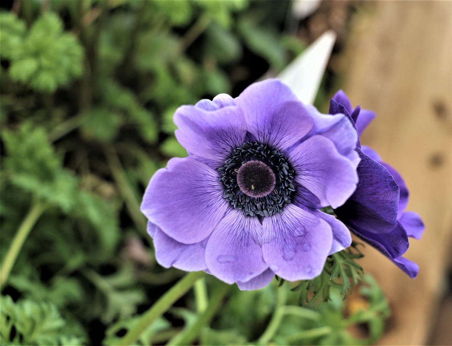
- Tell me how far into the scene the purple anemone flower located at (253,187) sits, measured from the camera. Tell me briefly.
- Looks like 0.178 metres.
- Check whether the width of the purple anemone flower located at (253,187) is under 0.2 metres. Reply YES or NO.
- YES
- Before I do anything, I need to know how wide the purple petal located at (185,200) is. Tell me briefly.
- It's about 0.025 metres across.
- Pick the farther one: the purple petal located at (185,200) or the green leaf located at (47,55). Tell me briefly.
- The green leaf is more distant.
